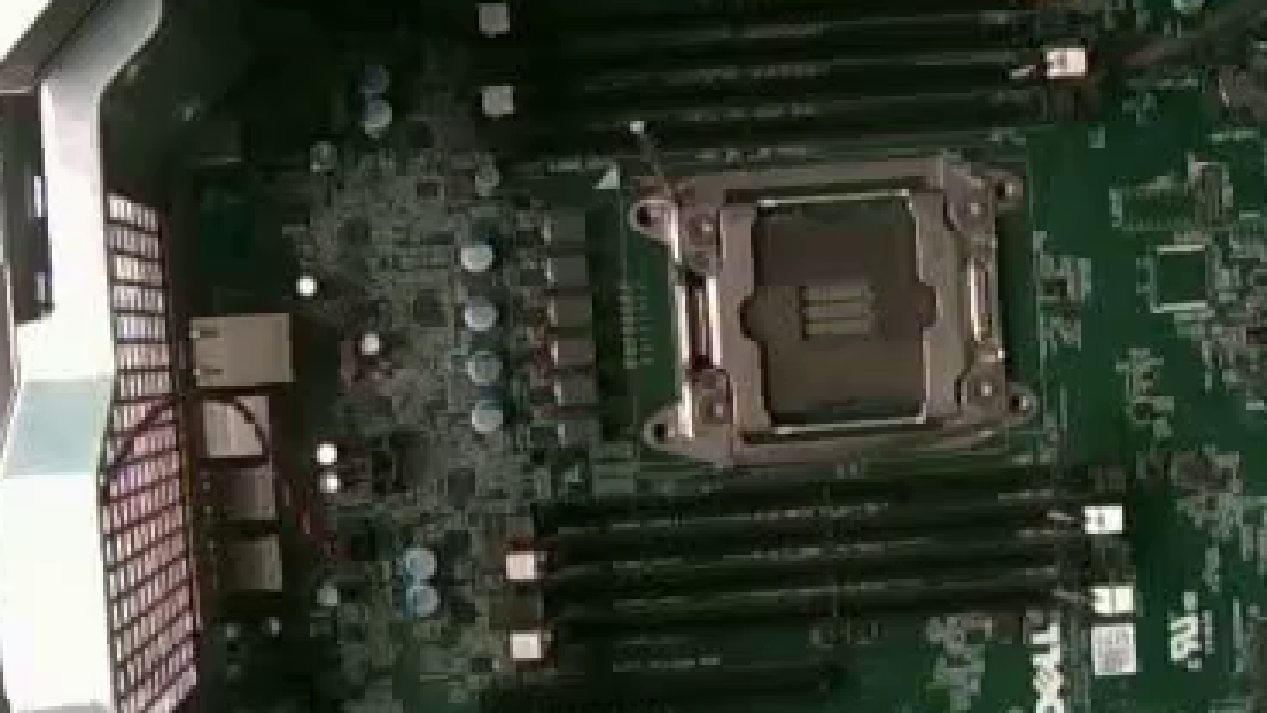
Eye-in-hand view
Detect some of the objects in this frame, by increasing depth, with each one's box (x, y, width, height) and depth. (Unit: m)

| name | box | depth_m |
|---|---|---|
| black RAM slot | [475, 17, 568, 69] | 0.350 |
| black RAM slot | [516, 55, 520, 62] | 0.350 |
| metal CPU socket | [630, 158, 403, 307] | 0.350 |
| black RAM slot | [541, 499, 537, 76] | 0.351 |
| black RAM slot | [485, 90, 575, 68] | 0.351 |
| black RAM slot | [541, 530, 547, 80] | 0.351 |
| black RAM slot | [534, 465, 568, 76] | 0.352 |
| black RAM slot | [551, 568, 520, 66] | 0.352 |

